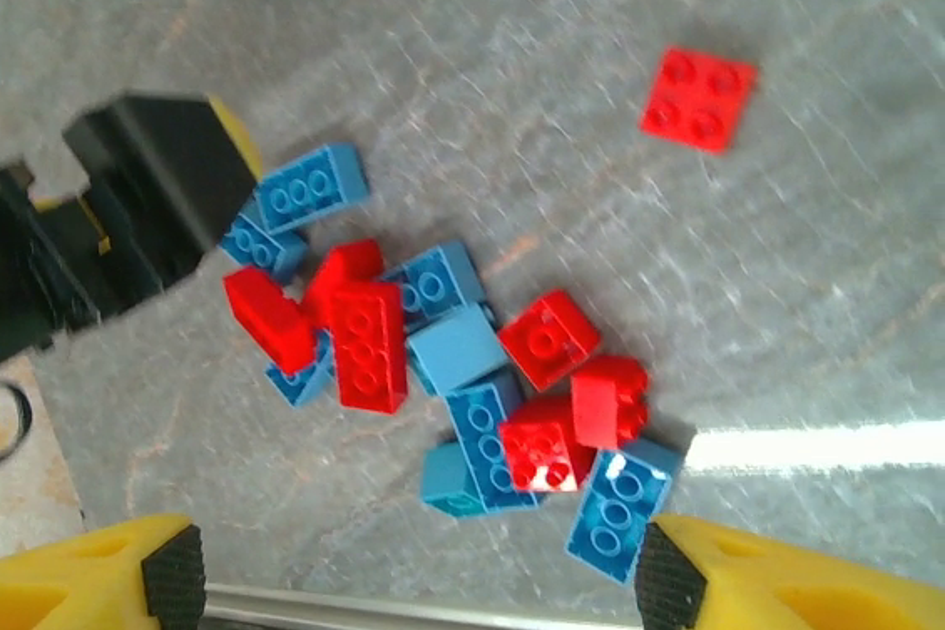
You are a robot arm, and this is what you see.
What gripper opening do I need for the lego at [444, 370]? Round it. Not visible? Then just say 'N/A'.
4 cm
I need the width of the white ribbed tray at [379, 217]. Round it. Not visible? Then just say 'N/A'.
N/A
